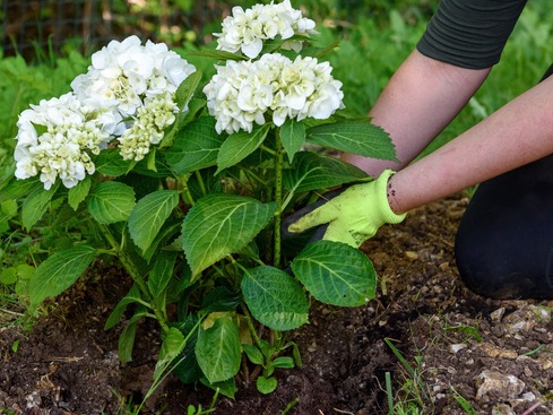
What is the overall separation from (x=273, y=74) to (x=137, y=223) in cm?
37

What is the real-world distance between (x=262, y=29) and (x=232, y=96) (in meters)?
0.18

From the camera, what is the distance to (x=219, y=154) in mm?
1668

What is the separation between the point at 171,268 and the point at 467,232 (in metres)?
0.89

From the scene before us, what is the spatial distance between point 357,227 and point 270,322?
14.4 inches

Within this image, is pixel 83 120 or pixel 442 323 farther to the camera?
pixel 442 323

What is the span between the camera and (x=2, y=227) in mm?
2355

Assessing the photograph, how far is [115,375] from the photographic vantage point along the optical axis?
6.93ft

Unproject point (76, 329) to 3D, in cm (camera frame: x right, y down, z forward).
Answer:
(-46, 28, 217)

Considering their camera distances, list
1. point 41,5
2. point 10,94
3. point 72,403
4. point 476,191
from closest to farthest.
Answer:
1. point 72,403
2. point 476,191
3. point 10,94
4. point 41,5

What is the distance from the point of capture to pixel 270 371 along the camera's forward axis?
2067 millimetres

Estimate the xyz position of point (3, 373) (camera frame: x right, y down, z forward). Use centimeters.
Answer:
(-59, 36, 201)

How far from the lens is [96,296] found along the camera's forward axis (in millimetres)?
2241

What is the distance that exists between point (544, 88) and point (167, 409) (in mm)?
1067

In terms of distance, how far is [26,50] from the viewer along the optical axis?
4088mm

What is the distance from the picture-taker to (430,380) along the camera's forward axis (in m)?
2.01

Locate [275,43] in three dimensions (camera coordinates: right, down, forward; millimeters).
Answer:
(-2, -310, 1791)

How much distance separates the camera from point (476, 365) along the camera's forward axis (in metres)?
2.06

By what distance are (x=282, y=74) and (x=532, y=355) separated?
3.01 ft

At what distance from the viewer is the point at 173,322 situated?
80.3 inches

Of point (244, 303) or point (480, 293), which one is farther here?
point (480, 293)

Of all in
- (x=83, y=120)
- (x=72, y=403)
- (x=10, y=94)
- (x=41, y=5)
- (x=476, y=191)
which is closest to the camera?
(x=83, y=120)

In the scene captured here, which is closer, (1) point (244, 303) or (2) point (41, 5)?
(1) point (244, 303)
